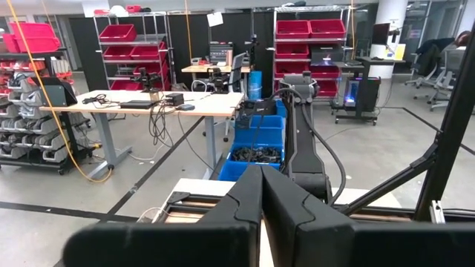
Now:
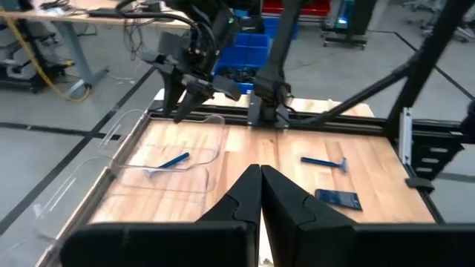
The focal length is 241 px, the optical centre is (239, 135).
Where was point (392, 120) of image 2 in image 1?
[422, 212]
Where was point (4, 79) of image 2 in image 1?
[38, 163]
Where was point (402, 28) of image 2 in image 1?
[410, 104]
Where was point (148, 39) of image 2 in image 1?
[170, 125]
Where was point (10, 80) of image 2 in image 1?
[43, 163]
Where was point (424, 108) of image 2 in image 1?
[452, 183]
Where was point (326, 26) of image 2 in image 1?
[335, 104]
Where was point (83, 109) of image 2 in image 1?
[103, 190]
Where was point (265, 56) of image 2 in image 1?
[280, 136]
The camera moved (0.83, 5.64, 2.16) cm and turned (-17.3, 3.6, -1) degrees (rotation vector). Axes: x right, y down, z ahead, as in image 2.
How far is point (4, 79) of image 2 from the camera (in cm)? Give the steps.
Same point in image 1: (38, 163)
Lens distortion: small
Without the rotation = (38, 163) rotated by (17.3, -3.6, 1) degrees = (8, 85)
Shift in y = 85 - 79 = 6 px, too small to triangulate
Depth by eye ≈ 228.1 cm
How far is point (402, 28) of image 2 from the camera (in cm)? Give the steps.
Same point in image 1: (410, 104)
Lens distortion: small
Without the rotation = (410, 104) rotated by (17.3, -3.6, 1) degrees = (403, 31)
Shift in y = 31 - 28 = 3 px, too small to triangulate
Depth by eye ≈ 445.7 cm
